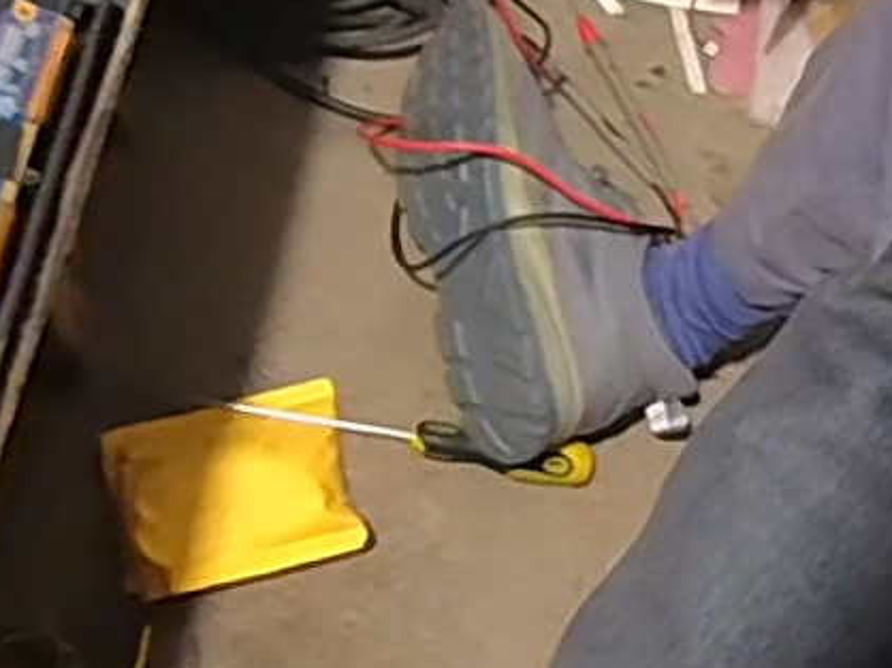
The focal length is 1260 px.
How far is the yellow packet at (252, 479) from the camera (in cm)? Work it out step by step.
Endpoints: (117, 520), (343, 465)
Real span ≈ 12.5 cm
Span in pixels = sqrt((343 - 117)^2 + (520 - 465)^2) = 233 px
Distance from the camera = focal length * real span / span in pixels = 1260 * 12.5 / 233 = 67.6 cm
